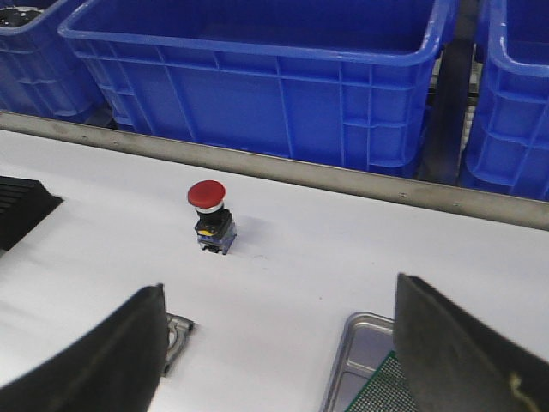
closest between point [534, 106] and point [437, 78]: point [534, 106]
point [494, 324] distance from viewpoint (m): 0.37
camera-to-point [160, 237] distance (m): 0.49
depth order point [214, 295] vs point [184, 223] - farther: point [184, 223]
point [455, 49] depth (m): 0.61
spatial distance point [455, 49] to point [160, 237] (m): 0.49
